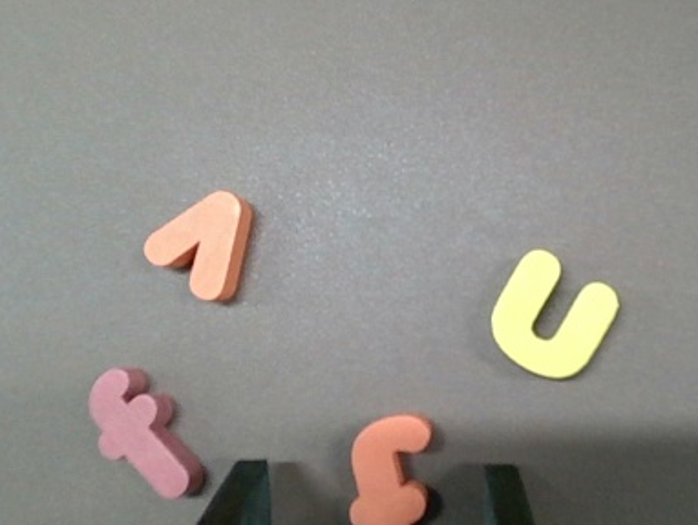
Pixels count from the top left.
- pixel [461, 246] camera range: 165 mm
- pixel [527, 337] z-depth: 152 mm
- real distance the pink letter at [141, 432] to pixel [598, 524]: 106 mm
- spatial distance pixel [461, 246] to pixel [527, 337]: 27 mm
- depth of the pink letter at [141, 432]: 171 mm
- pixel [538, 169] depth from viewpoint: 163 mm
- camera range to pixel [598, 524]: 151 mm
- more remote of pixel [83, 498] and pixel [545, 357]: pixel [83, 498]
